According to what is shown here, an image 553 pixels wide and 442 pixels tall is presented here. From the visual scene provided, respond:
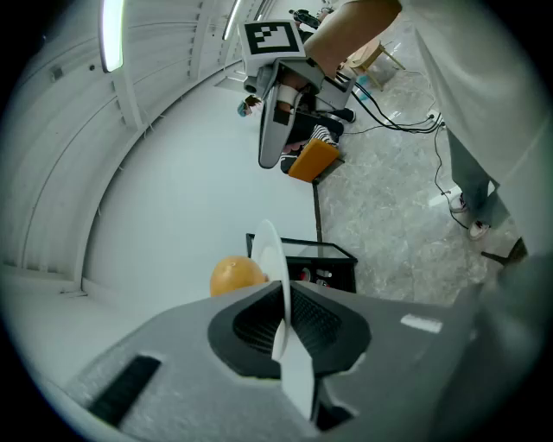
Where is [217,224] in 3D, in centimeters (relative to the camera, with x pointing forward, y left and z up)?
(121.1, 59.9, -4.9)

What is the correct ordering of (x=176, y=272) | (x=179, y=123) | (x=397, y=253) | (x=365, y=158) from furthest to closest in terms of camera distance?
1. (x=179, y=123)
2. (x=365, y=158)
3. (x=176, y=272)
4. (x=397, y=253)

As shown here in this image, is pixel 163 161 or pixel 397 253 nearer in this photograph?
pixel 397 253

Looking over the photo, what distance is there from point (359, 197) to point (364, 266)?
68.0cm

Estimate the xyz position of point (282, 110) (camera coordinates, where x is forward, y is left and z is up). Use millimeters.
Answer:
(129, -4, 129)

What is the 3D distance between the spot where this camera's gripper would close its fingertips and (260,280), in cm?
3.5

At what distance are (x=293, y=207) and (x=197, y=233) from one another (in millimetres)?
1105

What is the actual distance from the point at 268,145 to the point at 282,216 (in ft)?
4.452

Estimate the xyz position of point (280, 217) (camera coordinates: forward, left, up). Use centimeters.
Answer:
(148.9, -2.3, 1.2)

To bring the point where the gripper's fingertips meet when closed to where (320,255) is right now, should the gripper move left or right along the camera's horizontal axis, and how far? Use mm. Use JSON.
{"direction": "right", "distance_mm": 361}

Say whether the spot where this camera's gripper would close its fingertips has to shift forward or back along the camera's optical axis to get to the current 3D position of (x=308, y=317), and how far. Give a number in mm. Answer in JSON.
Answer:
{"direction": "back", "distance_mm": 38}

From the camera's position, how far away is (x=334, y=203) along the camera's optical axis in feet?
4.985

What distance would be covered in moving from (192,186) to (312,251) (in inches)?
54.22

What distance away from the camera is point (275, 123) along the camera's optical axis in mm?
135

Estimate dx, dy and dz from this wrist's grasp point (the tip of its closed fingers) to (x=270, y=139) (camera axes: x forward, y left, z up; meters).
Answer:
(0.037, 0.017, 0.152)

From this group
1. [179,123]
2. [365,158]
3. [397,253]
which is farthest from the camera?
[179,123]

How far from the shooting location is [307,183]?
6.003 feet

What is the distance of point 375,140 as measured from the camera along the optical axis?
3.388 feet

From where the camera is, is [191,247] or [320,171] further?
[320,171]

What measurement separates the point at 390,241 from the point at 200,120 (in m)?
2.740

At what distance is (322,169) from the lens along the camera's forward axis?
1.592 metres

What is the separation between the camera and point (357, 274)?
1086mm

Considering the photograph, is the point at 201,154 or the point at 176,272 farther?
the point at 201,154

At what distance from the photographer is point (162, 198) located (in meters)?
1.069

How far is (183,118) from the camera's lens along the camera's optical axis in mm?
1417

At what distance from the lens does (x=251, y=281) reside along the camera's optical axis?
0.122 m

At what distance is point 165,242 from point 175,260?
0.653 ft
